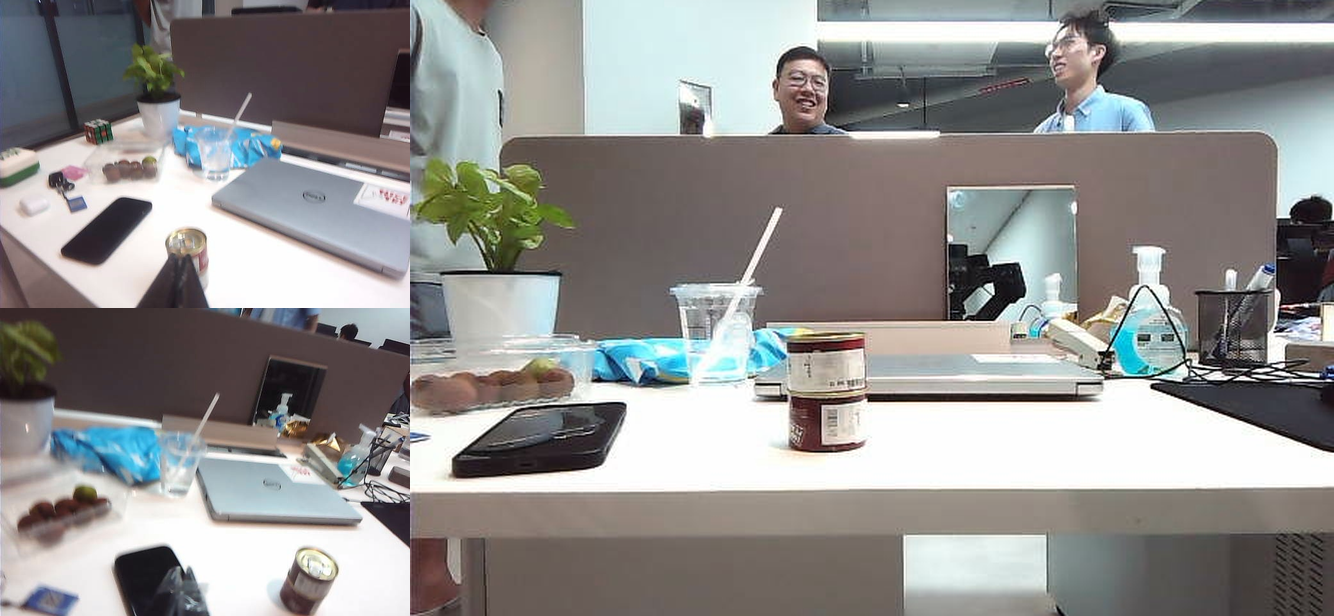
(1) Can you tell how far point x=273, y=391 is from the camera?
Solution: 89.1 centimetres.
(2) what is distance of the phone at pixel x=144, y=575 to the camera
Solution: 37.5 centimetres.
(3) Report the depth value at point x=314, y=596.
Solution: 36.5 centimetres.
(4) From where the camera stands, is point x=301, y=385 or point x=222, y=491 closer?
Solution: Point x=222, y=491.
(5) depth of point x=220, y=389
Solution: 85.4 centimetres.
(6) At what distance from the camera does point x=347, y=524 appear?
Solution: 60.7 centimetres.
